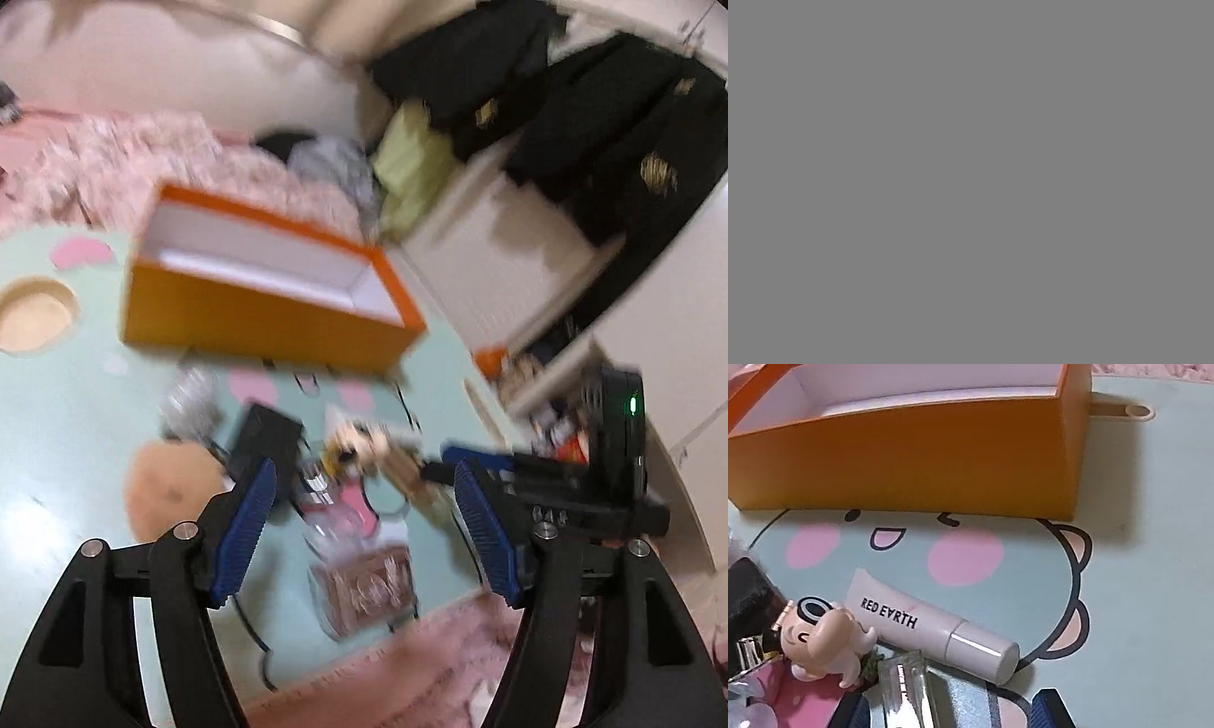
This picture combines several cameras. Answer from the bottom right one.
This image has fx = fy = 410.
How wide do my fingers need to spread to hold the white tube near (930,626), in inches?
Approximately 0.7 inches.
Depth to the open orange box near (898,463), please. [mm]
Approximately 183 millimetres.
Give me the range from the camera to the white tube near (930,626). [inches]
Approximately 5.9 inches.
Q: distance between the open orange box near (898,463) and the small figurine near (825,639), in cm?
Approximately 9.0 centimetres.
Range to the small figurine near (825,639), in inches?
Approximately 5.7 inches.
